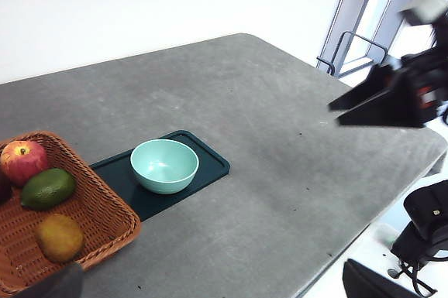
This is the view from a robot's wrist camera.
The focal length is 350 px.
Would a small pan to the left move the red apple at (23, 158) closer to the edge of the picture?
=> No.
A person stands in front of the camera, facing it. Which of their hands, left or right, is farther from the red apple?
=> Left.
